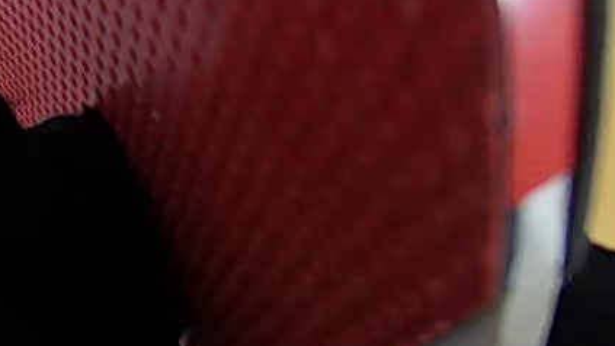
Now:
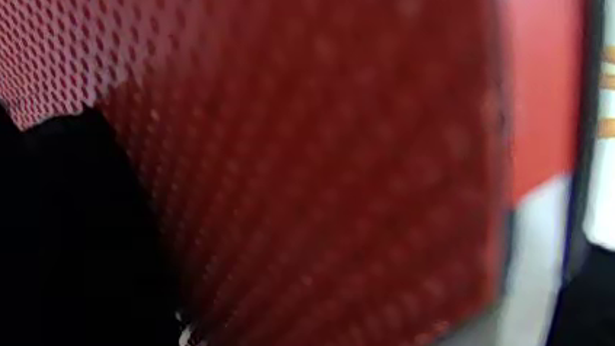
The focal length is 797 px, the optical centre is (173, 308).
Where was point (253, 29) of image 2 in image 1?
on the gripper
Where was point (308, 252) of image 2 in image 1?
on the gripper
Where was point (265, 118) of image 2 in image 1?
on the gripper
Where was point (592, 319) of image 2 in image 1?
on the gripper
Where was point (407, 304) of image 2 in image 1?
on the gripper
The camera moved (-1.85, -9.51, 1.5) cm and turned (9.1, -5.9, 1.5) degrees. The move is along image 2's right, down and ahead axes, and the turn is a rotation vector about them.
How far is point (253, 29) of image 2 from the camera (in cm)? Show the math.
In image 1: it moves with the camera, so can't triangulate
Depth ≈ 6.9 cm
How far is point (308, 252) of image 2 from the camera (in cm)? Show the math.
In image 1: it moves with the camera, so can't triangulate
Depth ≈ 7.7 cm
